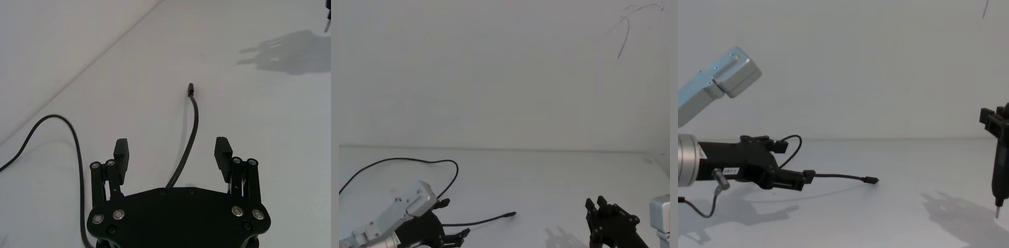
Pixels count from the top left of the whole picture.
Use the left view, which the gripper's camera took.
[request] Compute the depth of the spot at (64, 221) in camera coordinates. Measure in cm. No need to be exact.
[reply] Approx. 25 centimetres
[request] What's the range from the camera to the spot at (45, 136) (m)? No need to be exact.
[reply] Approx. 0.40 metres
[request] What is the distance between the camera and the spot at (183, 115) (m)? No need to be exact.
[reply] Approx. 0.31 metres
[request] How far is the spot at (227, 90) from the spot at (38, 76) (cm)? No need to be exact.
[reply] Approx. 40 centimetres
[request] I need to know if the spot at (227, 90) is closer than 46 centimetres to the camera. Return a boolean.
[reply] True
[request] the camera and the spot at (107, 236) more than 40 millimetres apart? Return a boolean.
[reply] True
